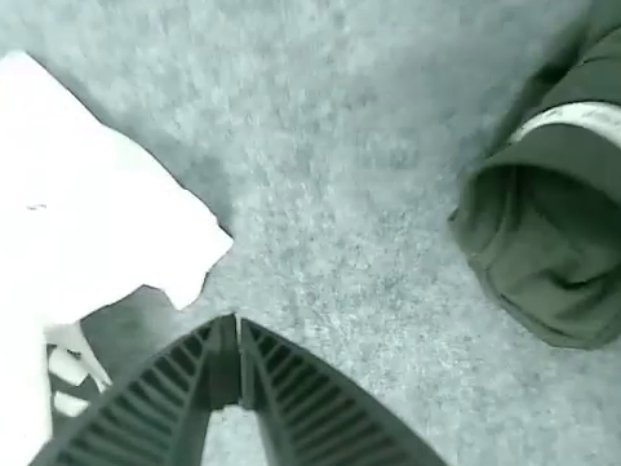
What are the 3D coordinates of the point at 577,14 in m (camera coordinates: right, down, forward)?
(0.104, -0.085, 0.235)

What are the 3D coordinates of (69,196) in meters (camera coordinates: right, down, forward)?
(-0.099, -0.015, 0.234)

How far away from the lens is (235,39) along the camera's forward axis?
0.26m

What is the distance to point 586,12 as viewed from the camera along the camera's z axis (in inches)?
9.23

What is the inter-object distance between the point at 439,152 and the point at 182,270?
0.391 ft

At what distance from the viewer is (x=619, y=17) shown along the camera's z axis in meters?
0.22

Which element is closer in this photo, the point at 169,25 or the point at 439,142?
the point at 439,142

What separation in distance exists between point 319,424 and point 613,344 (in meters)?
0.17

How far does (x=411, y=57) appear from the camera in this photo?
0.25 metres

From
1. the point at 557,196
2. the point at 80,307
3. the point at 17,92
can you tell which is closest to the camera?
the point at 557,196

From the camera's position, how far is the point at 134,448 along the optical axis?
3.53 inches

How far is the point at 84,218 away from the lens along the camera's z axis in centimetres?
23.0

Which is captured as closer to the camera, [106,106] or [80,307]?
[80,307]

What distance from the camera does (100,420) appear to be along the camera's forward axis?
0.10 metres

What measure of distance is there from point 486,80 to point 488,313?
0.09 metres

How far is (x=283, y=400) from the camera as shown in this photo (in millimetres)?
106

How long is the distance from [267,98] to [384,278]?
0.309ft

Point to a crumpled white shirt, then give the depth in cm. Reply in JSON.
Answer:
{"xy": [43, 233], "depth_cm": 22.5}
